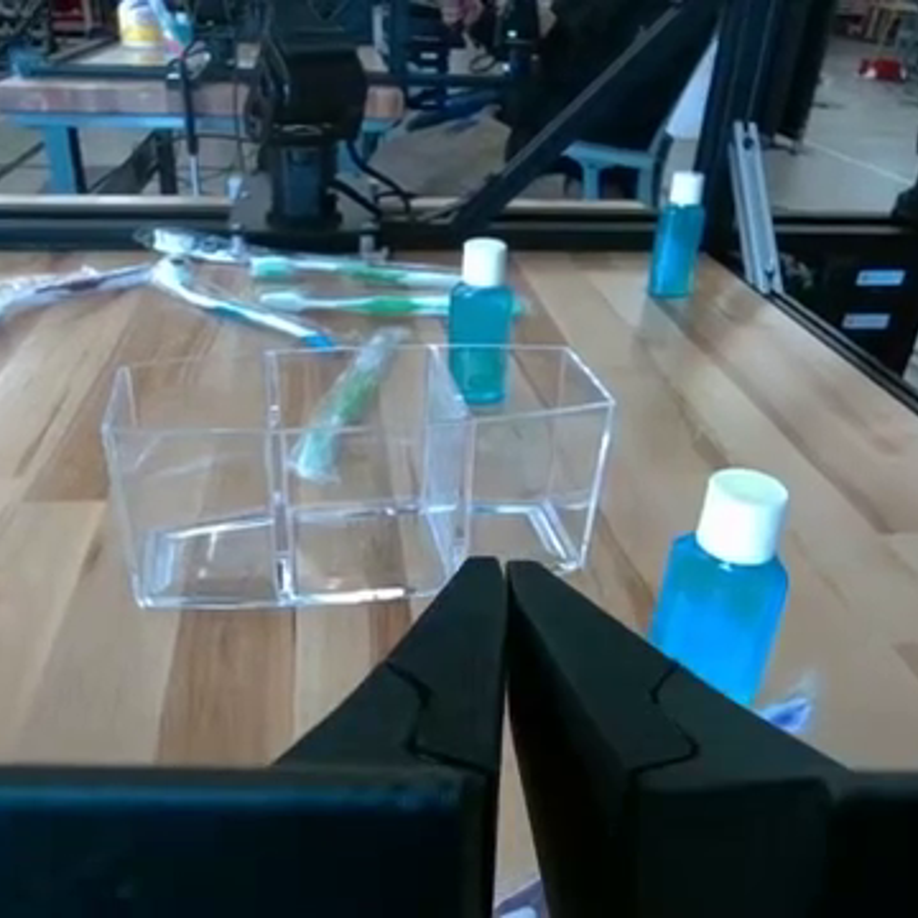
Edge to edge, how wide is the white cap at (743, 506)?
A. 0.6cm B. 0.3cm C. 2.3cm D. 1.2cm

C

what is distance of the toothbrush at (172, 271) to the camera
A. 105.4cm B. 69.1cm

B

